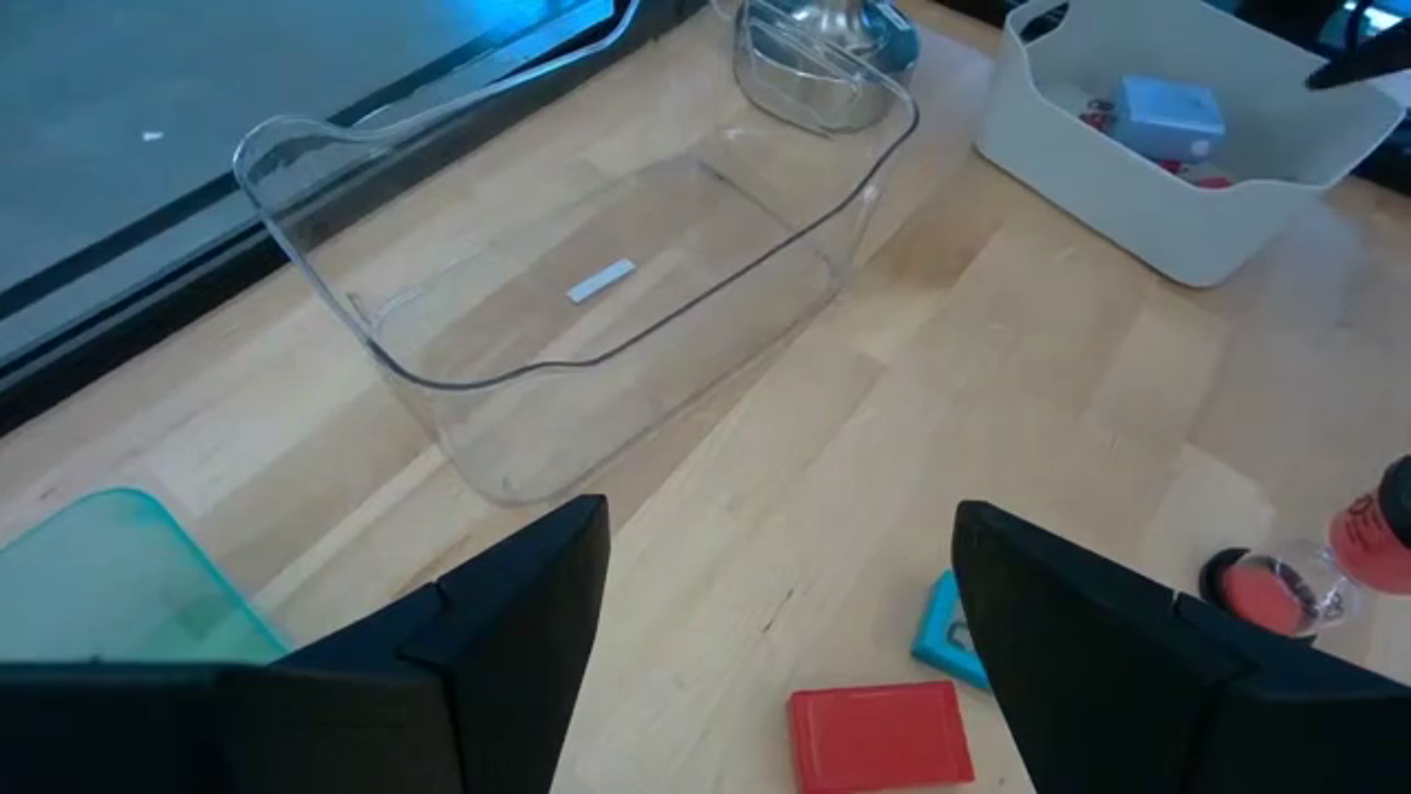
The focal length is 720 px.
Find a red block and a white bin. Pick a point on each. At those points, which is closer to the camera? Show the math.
Red block: at (878, 735), depth ≈ 25.5 cm
White bin: at (1301, 133), depth ≈ 43.6 cm
Compare the depths: 25.5 < 43.6
Closer to the camera: red block
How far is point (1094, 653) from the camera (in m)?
0.07
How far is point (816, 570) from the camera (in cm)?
30.6
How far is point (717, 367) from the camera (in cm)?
36.3
